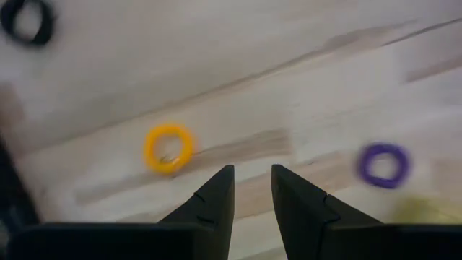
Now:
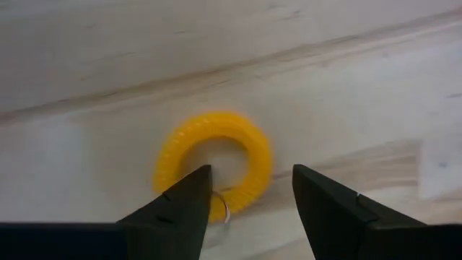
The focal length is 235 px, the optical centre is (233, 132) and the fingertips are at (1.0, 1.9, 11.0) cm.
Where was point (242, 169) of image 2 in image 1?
[181, 148]
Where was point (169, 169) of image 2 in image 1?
[146, 152]
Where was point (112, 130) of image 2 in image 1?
[127, 135]
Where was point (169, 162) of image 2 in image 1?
[145, 149]
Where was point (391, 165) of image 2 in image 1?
[271, 142]
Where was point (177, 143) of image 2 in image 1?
[149, 139]
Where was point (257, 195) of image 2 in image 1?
[186, 162]
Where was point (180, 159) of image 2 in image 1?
[150, 146]
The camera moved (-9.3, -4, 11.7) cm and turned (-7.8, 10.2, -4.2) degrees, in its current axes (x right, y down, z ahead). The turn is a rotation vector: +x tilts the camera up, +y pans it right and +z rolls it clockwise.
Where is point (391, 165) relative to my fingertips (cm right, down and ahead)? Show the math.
In image 1: (271, 142)
Lens distortion: small
Corrected for the turn = (271, 142) rotated by (7.8, -10.2, 4.2) degrees = (229, 111)
Disparity in x = 229 - 391 = -162 px
Pixels from centre = 229 - 233 = -4 px
Depth = (focal length * move right - pixels from centre * move ahead) / disparity = (235 * (-9.3) - (-4) * 11.7) / (-162) = (-2185.5 - (-46.8)) / (-162) = -2138.7 / (-162) = 13.2 cm
Right of the camera = (x - centre x) * depth / focal length = (391 - 233) * 13.2 / 235 = 8.9 cm
Down from the camera = (y - centre y) * depth / focal length = (165 - 132) * 13.2 / 235 = 1.9 cm
From the fingertips = (right, down, depth) - fingertips = (8.9, 1.9, 13.2) - (1.0, 1.9, 11.0) = (7.9, 0.0, 2.2) cm
If I closed now, would that point be between the fingertips? no
